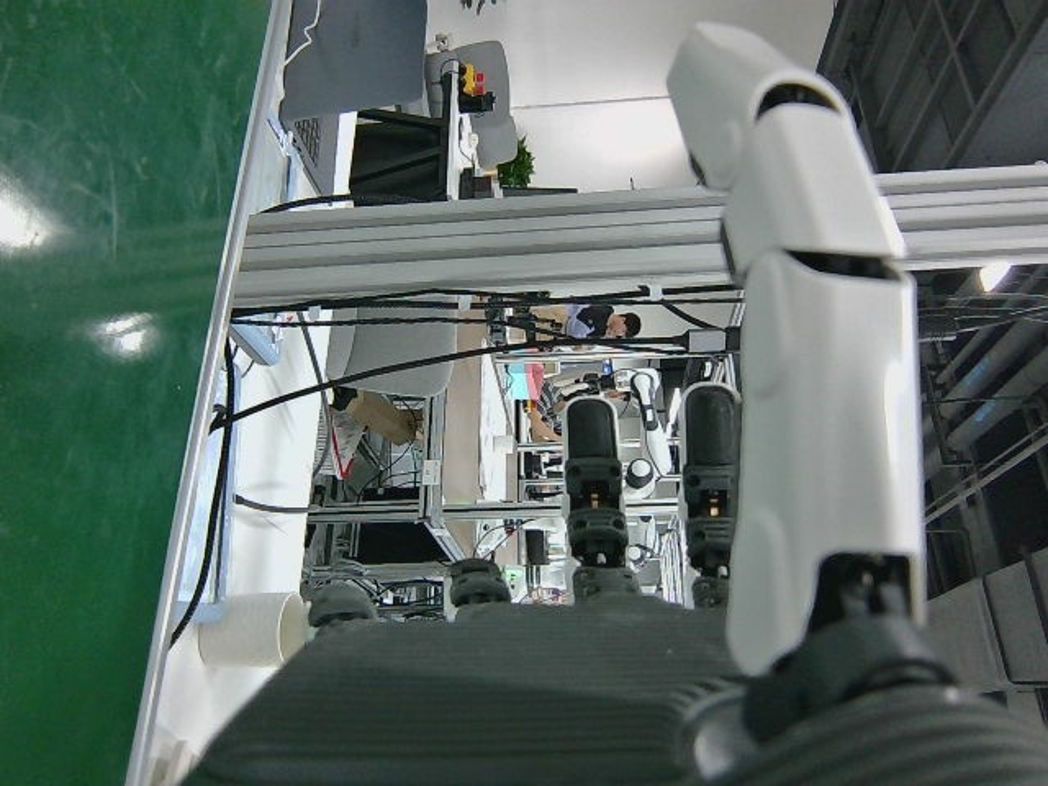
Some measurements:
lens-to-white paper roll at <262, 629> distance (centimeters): 86.1
